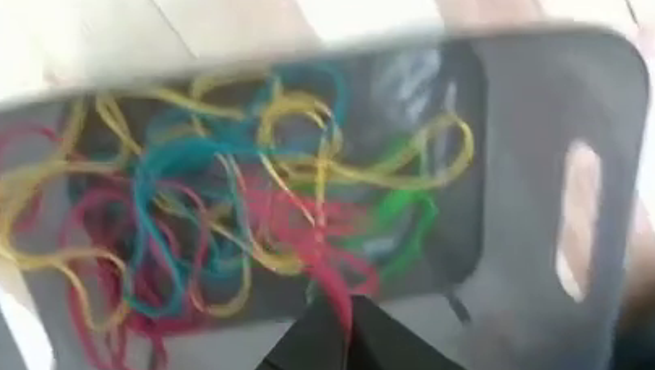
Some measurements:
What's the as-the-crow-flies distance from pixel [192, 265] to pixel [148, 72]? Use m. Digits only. 0.082
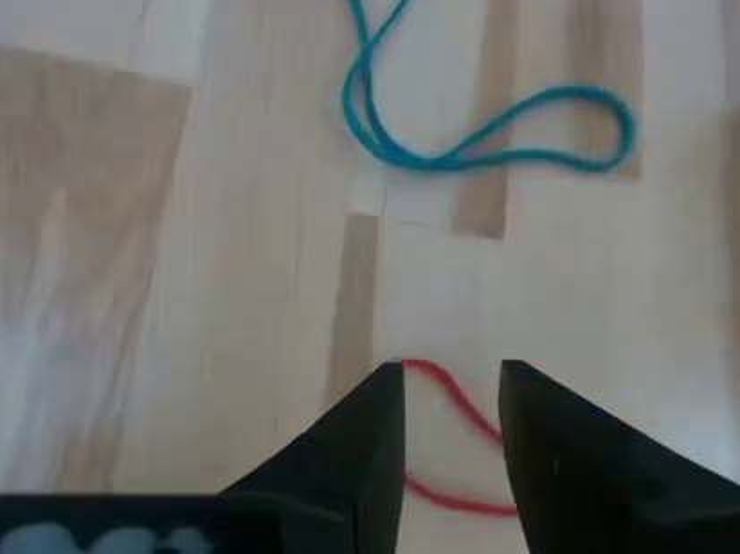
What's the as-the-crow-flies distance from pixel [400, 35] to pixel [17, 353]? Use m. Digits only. 0.127
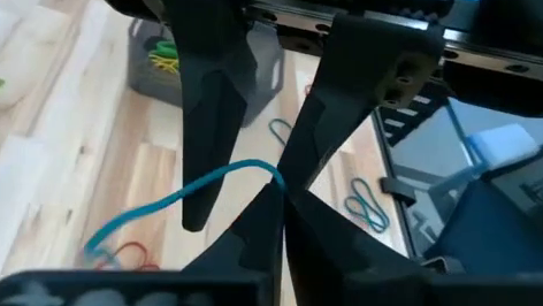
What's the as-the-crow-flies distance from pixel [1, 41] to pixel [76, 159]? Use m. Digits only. 0.190
